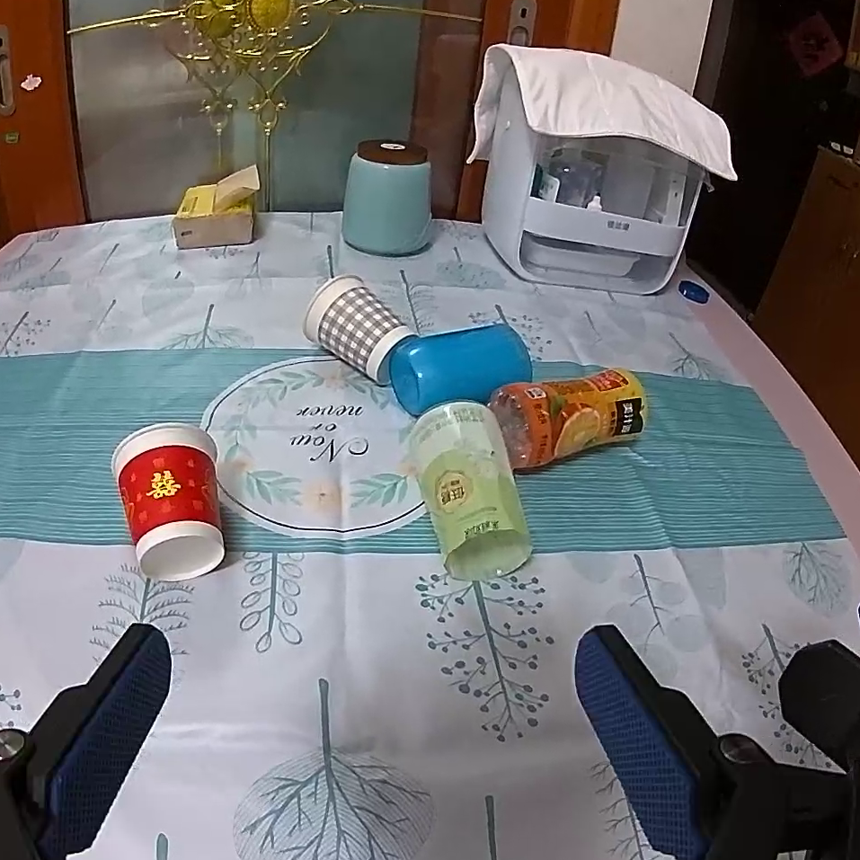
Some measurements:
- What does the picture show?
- Several cups and a cut-down drink bottle lie on a table with a leaf-patterned cloth, with a canister, a small box and a white storage case behind them and two gripper fingers in front.
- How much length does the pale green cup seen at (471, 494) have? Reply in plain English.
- around 11.7 cm
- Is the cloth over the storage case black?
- No, the cloth over the storage case is white.
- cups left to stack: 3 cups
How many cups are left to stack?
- 3 cups
